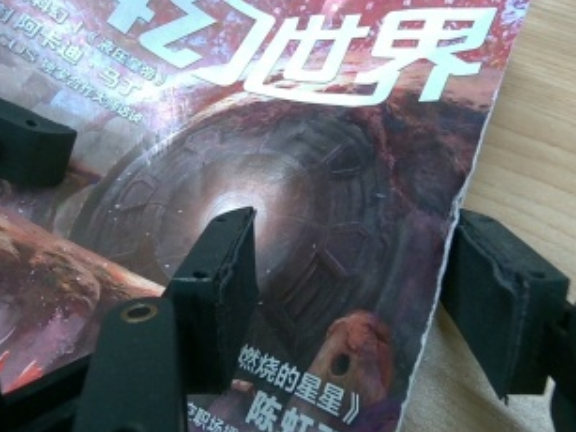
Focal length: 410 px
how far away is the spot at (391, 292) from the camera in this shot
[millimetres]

Approx. 86 mm

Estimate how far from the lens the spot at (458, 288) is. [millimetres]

Approx. 84 mm

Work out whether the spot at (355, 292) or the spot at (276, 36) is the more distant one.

The spot at (276, 36)

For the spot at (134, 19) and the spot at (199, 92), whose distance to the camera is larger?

The spot at (134, 19)

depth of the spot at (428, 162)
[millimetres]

Approx. 93 mm

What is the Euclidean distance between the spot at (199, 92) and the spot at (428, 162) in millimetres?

Approx. 87 mm

